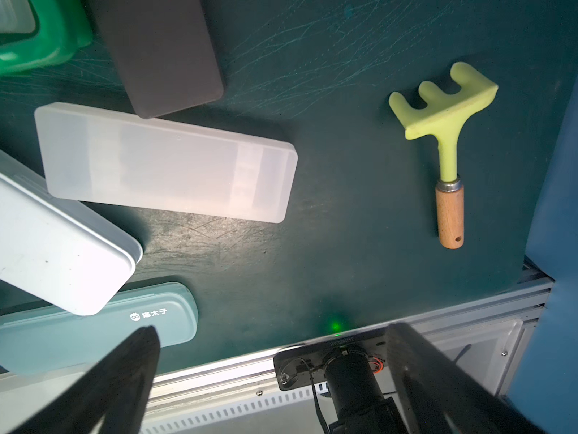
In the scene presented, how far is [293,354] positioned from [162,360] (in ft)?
0.585

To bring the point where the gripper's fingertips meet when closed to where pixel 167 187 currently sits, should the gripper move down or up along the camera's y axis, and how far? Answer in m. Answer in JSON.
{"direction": "up", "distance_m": 0.070}

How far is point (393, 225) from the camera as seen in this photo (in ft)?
0.952

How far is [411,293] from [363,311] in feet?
0.222

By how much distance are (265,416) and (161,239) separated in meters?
0.346

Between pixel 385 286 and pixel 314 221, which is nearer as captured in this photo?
pixel 314 221

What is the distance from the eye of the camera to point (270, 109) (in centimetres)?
20.8

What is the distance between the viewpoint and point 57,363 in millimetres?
260

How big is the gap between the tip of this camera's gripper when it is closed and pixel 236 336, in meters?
0.252

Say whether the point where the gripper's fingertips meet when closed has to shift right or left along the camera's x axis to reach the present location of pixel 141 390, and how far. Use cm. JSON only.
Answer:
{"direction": "left", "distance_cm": 4.5}

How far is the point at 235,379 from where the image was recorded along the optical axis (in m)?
0.359

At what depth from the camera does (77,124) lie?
16.3 centimetres

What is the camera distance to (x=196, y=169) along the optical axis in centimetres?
19.7

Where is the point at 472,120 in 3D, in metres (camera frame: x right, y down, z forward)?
(0.178, -0.089, 0.252)

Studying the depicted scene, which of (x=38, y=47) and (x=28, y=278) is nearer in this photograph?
(x=38, y=47)

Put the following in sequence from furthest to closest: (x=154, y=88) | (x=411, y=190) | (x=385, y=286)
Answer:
(x=385, y=286) → (x=411, y=190) → (x=154, y=88)

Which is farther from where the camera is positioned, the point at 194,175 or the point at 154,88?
the point at 194,175

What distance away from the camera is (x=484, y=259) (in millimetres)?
346

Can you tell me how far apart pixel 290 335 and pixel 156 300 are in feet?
0.594

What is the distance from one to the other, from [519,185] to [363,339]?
0.865 ft

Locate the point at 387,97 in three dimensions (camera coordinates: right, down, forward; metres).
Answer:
(0.088, -0.101, 0.224)

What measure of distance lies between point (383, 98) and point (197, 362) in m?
0.369

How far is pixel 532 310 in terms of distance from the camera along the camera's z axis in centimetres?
41.3

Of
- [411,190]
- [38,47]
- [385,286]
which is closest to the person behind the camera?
[38,47]

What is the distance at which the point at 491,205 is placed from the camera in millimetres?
307

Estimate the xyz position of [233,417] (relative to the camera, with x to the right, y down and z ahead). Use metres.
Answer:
(-0.091, 0.300, 0.397)

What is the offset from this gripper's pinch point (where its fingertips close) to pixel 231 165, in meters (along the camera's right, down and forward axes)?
(-0.041, -0.088, 0.105)
